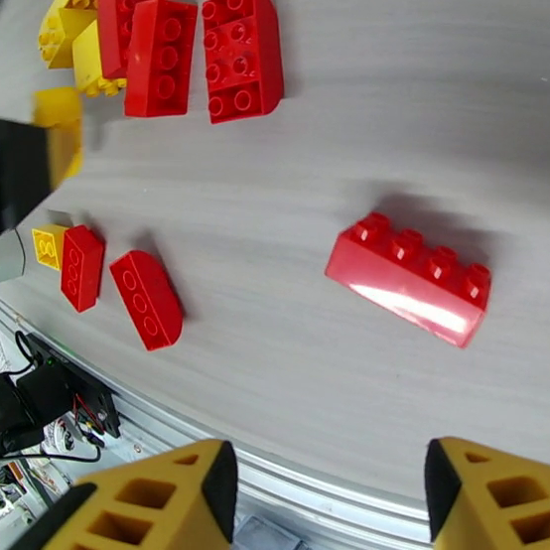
Farther one, the red lego at (x=419, y=282) or the yellow lego at (x=49, y=236)? Reply in plain English.
Answer: The yellow lego is more distant.
How distant is the yellow lego at (x=49, y=236) from the red lego at (x=419, y=282)? Reply in plain English.
Answer: About 306 millimetres.
Sanity check: how long is the red lego at (x=419, y=282) really? Reply in plain English.
Answer: Somewhere around 61 millimetres.
